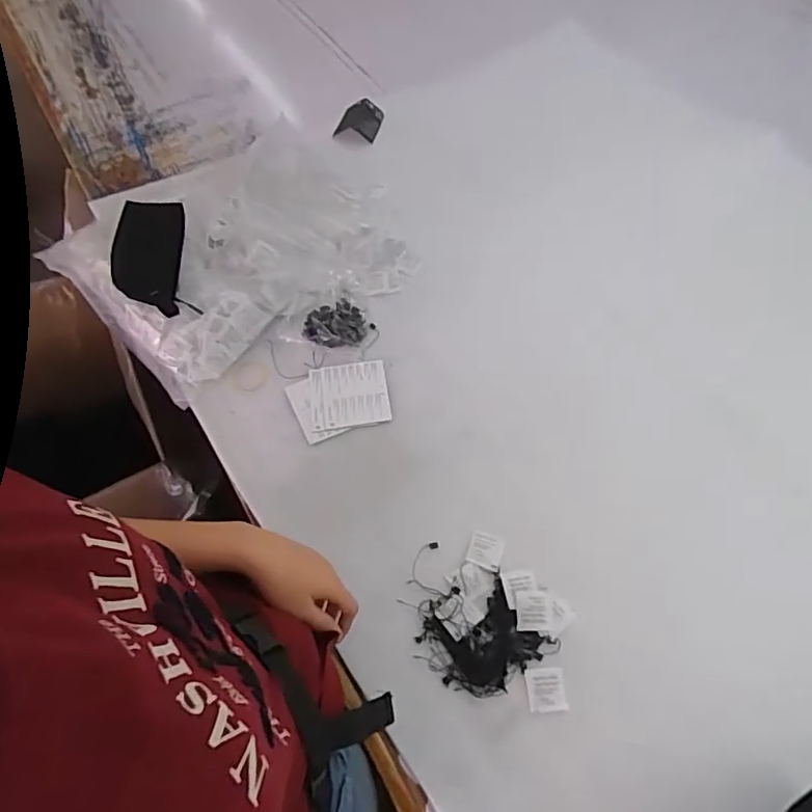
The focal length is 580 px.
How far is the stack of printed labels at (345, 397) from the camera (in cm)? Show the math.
Endpoints: (293, 413), (387, 383)
Actual span ≈ 13.6 cm
Span in pixels = √((387 − 293)² + (413 − 383)²) = 99 px
Depth = focal length × actual span / span in pixels = 580 × 13.6 / 99 = 79.7 cm
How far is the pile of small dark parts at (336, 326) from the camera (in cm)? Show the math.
Endpoints: (302, 328), (369, 328)
Actual span ≈ 9.7 cm
Span in pixels = 369 − 302 = 67 px
Depth = focal length × actual span / span in pixels = 580 × 9.7 / 67 = 84.0 cm
